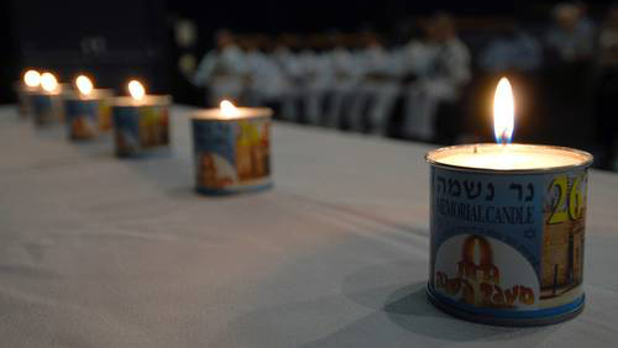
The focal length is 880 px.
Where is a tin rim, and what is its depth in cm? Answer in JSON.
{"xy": [511, 170], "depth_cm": 31.2}
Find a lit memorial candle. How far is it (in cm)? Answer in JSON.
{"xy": [508, 227], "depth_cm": 31.5}
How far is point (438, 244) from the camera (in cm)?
32.7
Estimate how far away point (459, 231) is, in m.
0.321
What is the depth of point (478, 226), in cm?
31.8
